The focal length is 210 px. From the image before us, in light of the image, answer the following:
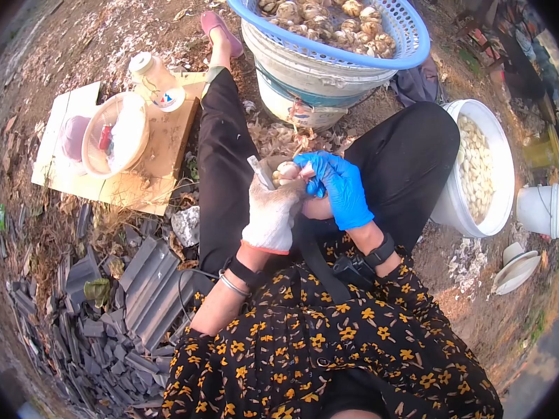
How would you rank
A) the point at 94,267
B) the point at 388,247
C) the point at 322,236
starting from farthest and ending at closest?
the point at 94,267
the point at 322,236
the point at 388,247

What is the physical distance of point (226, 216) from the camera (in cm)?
42.1

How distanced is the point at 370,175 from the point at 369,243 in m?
0.14

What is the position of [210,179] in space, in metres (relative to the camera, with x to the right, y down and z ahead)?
(-0.145, -0.064, 0.436)

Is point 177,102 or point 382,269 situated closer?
point 382,269

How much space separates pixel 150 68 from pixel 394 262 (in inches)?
26.09

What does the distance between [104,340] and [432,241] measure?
4.246ft

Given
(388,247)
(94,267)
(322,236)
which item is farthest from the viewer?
(94,267)

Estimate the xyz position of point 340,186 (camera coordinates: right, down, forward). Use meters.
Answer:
(0.081, -0.030, 0.276)

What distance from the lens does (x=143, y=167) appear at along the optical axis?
23.07 inches

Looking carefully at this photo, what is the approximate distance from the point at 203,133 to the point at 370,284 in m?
0.45

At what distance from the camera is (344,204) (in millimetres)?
276

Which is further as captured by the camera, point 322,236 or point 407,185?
point 322,236

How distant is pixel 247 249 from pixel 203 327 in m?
0.15

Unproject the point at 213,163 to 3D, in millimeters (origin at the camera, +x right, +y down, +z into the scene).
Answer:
(-141, -100, 437)

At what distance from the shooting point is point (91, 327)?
0.45 m

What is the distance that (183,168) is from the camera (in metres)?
0.61

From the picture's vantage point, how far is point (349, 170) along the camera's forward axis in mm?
283

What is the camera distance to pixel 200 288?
0.38 m

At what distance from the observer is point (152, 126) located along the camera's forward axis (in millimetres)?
596

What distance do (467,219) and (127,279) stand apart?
2.953 feet

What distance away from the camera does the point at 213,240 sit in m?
0.42

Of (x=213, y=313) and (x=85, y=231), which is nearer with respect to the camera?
(x=213, y=313)
